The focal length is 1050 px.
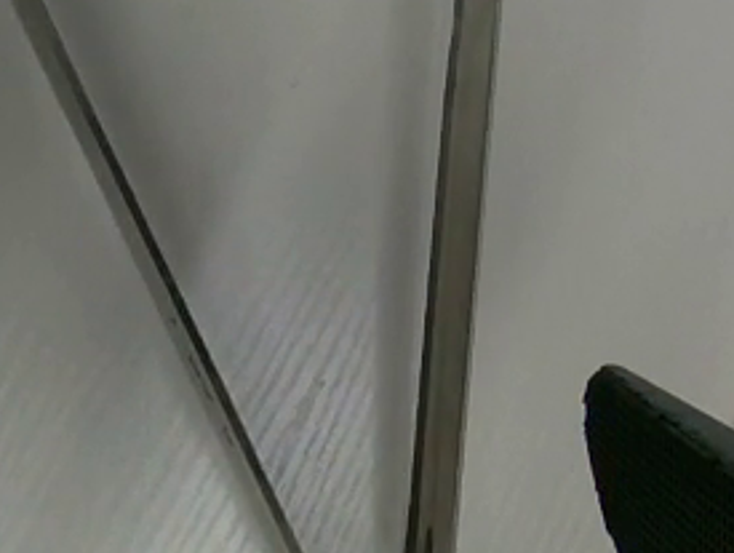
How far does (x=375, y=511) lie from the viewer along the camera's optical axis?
0.243 m

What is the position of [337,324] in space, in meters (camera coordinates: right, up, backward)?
(-0.007, -0.011, -0.233)

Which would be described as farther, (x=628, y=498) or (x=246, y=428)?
(x=246, y=428)

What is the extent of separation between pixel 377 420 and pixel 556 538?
58 mm

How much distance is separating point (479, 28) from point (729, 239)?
8.7 cm

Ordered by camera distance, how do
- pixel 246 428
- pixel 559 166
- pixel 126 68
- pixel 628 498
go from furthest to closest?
1. pixel 559 166
2. pixel 246 428
3. pixel 126 68
4. pixel 628 498

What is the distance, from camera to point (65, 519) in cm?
21.6

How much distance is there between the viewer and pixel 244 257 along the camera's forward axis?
22.3 cm

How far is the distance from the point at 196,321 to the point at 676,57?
5.17 inches

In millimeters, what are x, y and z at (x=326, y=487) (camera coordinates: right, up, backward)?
(-9, -48, -238)

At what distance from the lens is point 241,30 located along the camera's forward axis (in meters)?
0.216

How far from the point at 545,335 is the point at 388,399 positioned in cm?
4.2

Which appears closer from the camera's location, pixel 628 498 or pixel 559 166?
pixel 628 498

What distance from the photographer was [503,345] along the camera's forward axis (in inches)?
9.82

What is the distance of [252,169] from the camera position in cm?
22.1

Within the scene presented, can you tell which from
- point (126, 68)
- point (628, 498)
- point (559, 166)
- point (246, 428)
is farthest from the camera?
point (559, 166)

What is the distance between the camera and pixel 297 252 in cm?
22.7

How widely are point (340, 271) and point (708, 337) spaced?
10.1cm

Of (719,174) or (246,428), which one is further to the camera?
(719,174)

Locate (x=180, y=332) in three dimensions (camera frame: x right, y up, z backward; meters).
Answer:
(-0.040, -0.012, -0.219)

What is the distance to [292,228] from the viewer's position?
226 mm

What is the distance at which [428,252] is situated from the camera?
23.9 cm

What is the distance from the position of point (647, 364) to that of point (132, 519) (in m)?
0.131
